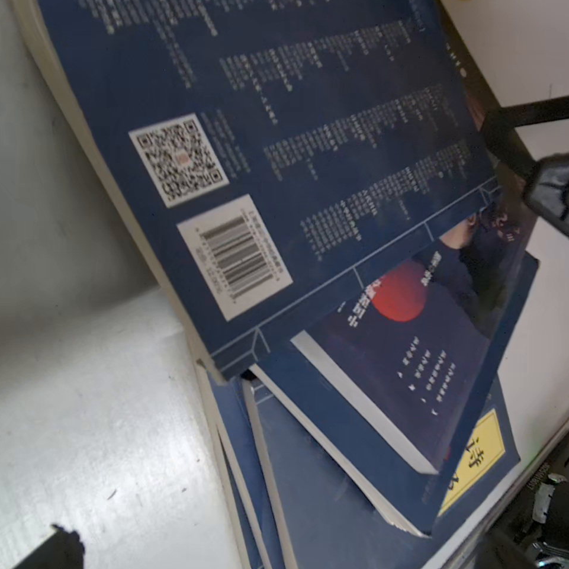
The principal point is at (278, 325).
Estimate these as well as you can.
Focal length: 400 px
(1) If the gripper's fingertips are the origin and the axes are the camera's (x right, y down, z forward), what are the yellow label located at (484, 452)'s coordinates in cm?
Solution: 13.2, 2.4, 15.9
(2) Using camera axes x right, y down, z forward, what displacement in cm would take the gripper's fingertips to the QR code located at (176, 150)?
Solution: -3.1, -10.1, 2.5
